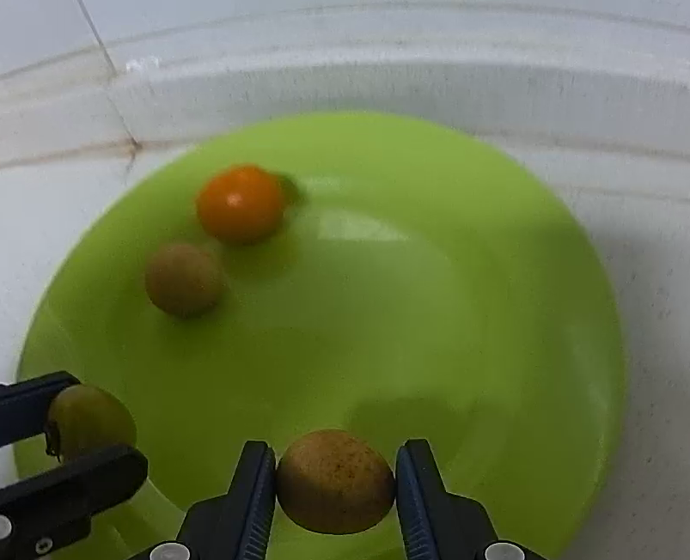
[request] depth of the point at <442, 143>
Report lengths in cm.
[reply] 21.0 centimetres
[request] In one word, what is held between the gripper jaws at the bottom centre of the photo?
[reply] Fruit
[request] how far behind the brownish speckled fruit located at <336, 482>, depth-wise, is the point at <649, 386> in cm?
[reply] 4.9 centimetres
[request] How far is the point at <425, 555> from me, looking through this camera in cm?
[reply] 8.1 centimetres
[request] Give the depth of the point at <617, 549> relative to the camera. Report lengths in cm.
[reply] 13.0 centimetres
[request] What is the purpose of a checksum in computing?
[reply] A checksum is used to detect errors in stored or transmitted data.
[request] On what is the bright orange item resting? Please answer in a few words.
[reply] A green plate
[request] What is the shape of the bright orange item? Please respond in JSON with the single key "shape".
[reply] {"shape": "round"}
